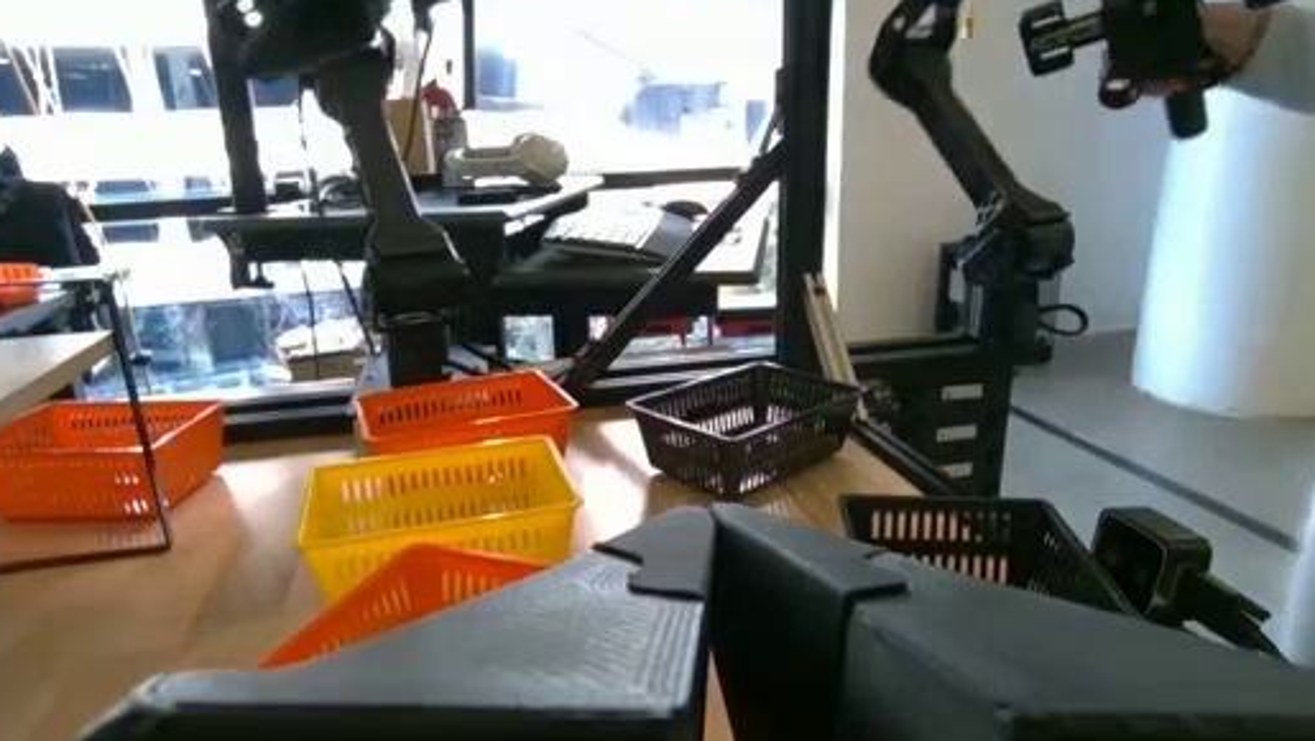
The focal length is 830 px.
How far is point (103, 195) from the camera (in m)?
3.030
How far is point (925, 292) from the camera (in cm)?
331.4
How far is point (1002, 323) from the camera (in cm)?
85.4
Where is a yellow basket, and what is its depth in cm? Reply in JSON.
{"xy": [481, 484], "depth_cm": 56.3}
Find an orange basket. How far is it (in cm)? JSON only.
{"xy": [54, 471], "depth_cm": 61.0}
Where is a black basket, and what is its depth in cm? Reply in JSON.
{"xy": [746, 443], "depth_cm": 57.4}
